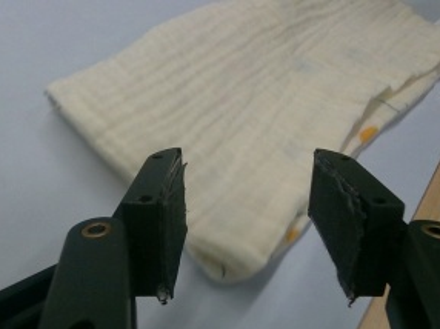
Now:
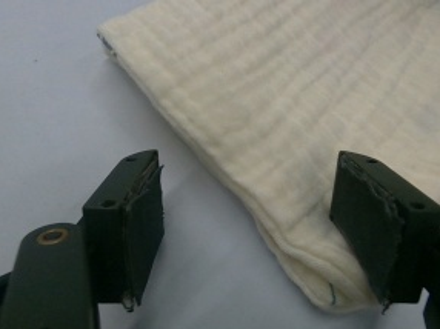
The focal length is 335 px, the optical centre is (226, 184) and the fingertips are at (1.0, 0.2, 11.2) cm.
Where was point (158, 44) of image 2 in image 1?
[93, 99]
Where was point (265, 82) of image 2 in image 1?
[175, 124]
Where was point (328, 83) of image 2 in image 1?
[222, 125]
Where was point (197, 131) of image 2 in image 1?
[123, 161]
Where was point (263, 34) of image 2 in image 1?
[173, 91]
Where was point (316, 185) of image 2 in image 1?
[214, 192]
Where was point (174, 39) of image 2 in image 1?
[105, 95]
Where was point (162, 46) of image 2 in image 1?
[96, 101]
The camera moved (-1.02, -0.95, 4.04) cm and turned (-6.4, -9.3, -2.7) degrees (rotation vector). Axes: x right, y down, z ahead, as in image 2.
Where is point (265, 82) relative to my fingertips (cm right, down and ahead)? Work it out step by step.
Same point in image 1: (175, 124)
Lens distortion: small
With the camera's turn undone = (175, 124) rotated by (6.4, 9.3, 2.7) degrees = (233, 84)
Shift in x = 233 - 265 = -32 px
Pixels from centre = 233 - 226 = 7 px
Depth = (focal length * move right - pixels from centre * move ahead) / shift = (335 * (-1.02) - 7 * 4.04) / (-32) = (-341.7 - 28.28) / (-32) = -369.98 / (-32) = 11.6 cm
Right of the camera = (x - centre x) * depth / focal length = (265 - 226) * 11.6 / 335 = 1.4 cm
Down from the camera = (y - centre y) * depth / focal length = (82 - 184) * 11.6 / 335 = -3.5 cm
From the fingertips = (right, down, depth) - fingertips = (1.4, -3.5, 11.6) - (1.0, 0.2, 11.2) = (0.4, -3.7, 0.4) cm
Between the fingers? no
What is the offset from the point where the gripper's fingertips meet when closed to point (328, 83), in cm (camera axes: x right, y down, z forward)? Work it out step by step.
Same point in image 1: (222, 125)
Lens distortion: small
With the camera's turn undone = (222, 125) rotated by (6.4, 9.3, 2.7) degrees = (281, 86)
Shift in x = 281 - 328 = -47 px
Pixels from centre = 281 - 226 = 55 px
Depth = (focal length * move right - pixels from centre * move ahead) / shift = (335 * (-1.02) - 55 * 4.04) / (-47) = (-341.7 - 222.2) / (-47) = -563.9 / (-47) = 12.0 cm
Right of the camera = (x - centre x) * depth / focal length = (328 - 226) * 12.0 / 335 = 3.7 cm
Down from the camera = (y - centre y) * depth / focal length = (83 - 184) * 12.0 / 335 = -3.6 cm
From the fingertips = (right, down, depth) - fingertips = (3.7, -3.6, 12.0) - (1.0, 0.2, 11.2) = (2.7, -3.8, 0.8) cm
Between the fingers? no
